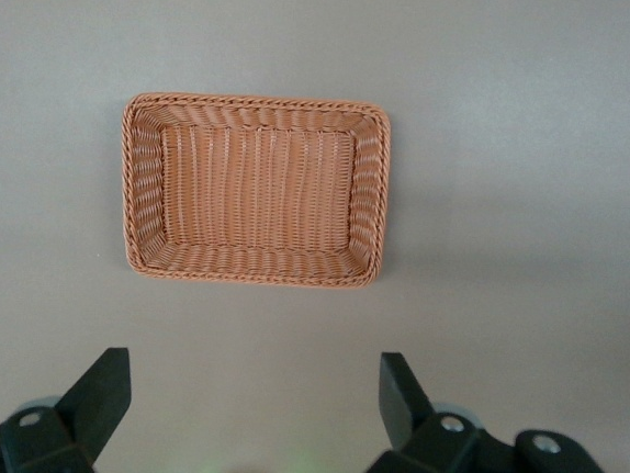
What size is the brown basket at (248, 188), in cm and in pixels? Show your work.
True span ~ 34.3 cm
Edge pixels: (124, 184), (385, 196)
Span in pixels = sqrt((385 - 124)**2 + (196 - 184)**2) = 261 px
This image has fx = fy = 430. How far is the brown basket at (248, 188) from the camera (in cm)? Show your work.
Distance from the camera = focal length * true span / span in pixels = 430 * 34.3 / 261 = 56.5 cm
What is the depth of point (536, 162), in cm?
60.7
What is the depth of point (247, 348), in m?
0.660
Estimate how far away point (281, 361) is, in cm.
66.3
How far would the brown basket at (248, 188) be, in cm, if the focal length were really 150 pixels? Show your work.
Distance from the camera = focal length * true span / span in pixels = 150 * 34.3 / 261 = 19.7 cm
